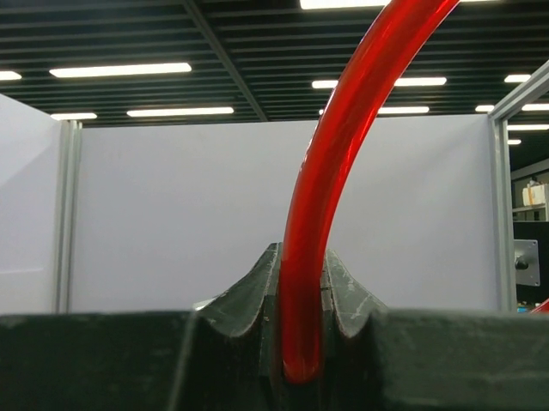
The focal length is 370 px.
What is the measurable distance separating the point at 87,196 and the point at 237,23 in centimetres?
197.4

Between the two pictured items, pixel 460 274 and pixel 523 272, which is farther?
pixel 523 272

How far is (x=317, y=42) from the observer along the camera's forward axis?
2705 mm

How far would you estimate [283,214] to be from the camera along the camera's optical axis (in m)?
0.867

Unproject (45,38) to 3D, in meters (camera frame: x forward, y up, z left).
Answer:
(2.869, 1.238, 1.685)

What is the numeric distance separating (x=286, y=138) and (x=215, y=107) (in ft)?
10.830

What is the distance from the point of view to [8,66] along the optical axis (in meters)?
3.333

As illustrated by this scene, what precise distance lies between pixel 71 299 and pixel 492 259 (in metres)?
0.984

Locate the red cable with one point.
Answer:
(326, 154)

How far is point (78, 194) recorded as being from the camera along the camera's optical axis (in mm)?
958

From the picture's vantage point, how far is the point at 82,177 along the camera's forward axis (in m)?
0.962

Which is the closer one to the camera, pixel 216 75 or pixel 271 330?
pixel 271 330

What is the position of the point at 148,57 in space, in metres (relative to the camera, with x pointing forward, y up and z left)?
(3.067, 1.189, 1.007)

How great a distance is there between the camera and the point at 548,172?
502.9 centimetres

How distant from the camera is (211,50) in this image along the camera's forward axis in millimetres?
2895

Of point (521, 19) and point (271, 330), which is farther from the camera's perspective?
point (521, 19)

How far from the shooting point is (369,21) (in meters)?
2.435

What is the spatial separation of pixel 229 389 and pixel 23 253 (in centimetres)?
94.9
